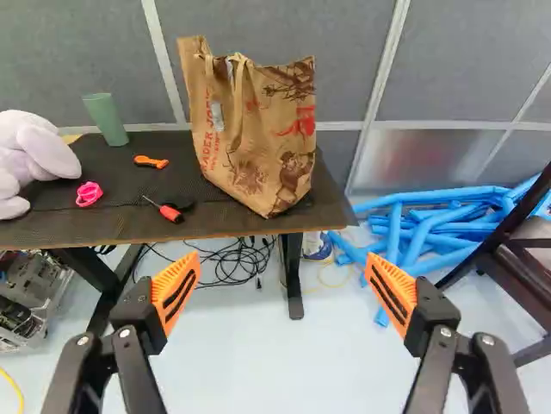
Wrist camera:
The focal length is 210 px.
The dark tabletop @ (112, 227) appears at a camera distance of 482 mm.
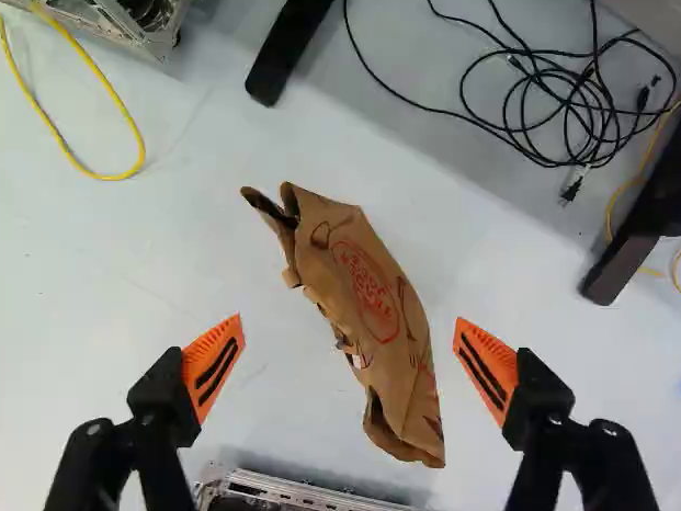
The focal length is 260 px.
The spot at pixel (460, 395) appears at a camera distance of 586 mm.
